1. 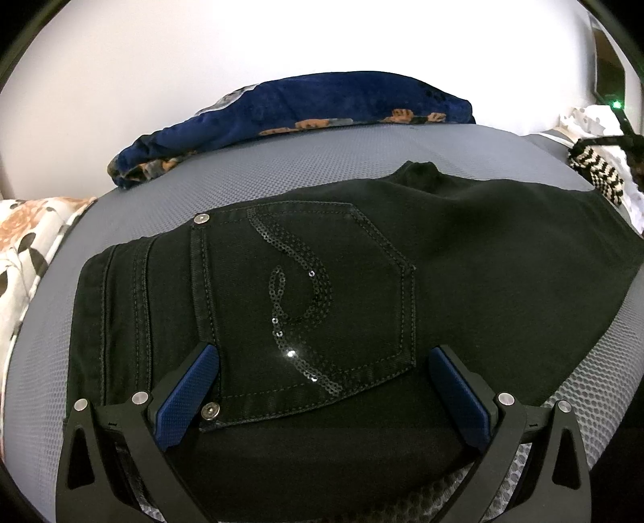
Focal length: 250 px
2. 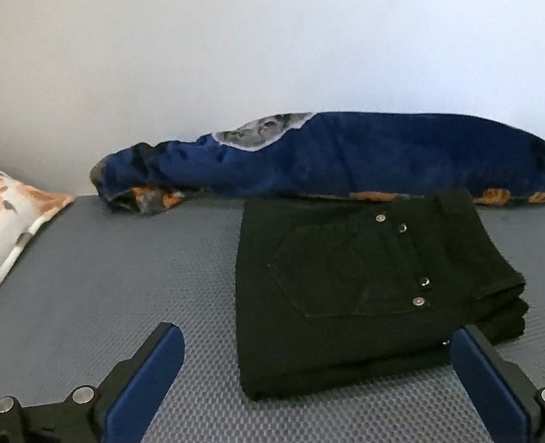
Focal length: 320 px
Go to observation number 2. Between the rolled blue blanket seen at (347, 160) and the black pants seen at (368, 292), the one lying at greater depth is the rolled blue blanket.
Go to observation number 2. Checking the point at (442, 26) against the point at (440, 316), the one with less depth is the point at (440, 316).
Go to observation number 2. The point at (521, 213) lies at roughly 377 mm from the camera.
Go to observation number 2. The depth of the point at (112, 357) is 254 mm.
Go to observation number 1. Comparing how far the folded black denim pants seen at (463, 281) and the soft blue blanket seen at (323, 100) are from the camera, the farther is the soft blue blanket.
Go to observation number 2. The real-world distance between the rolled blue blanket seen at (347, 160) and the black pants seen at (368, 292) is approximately 184 mm.
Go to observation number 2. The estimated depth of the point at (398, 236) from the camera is 297 mm.
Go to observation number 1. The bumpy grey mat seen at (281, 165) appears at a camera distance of 300 mm.
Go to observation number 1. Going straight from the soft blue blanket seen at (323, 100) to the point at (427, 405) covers 458 mm.
